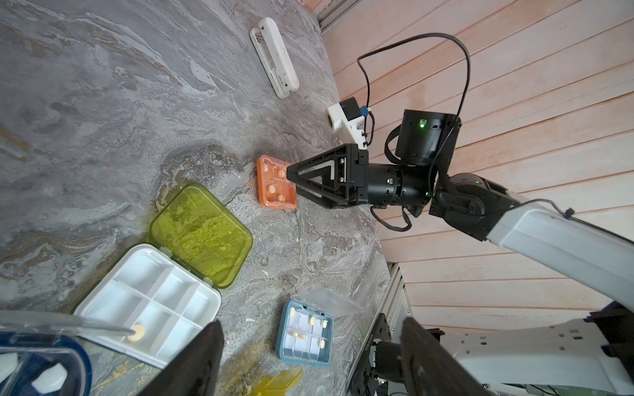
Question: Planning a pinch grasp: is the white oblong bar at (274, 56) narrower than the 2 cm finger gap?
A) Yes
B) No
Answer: B) No

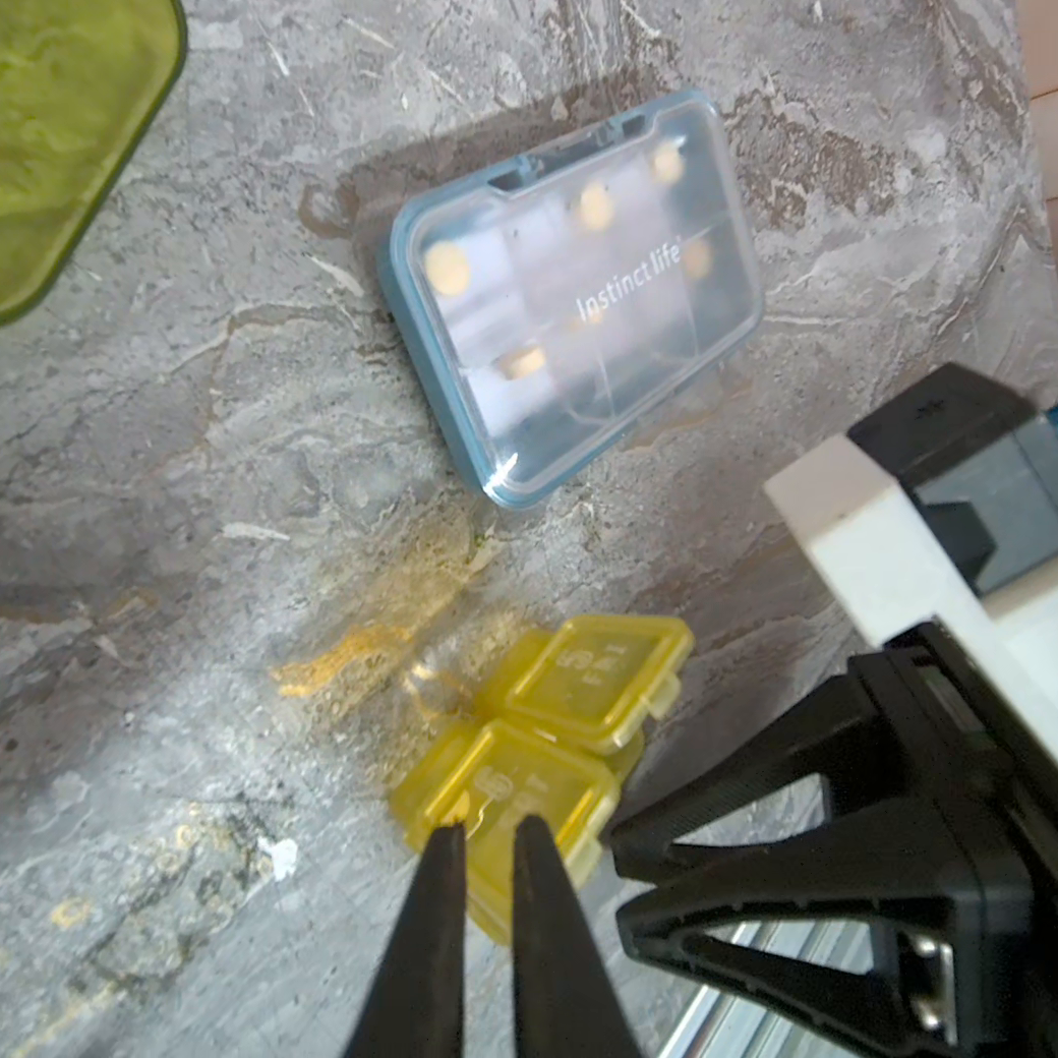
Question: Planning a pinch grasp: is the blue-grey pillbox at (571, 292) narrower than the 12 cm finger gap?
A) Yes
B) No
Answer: A) Yes

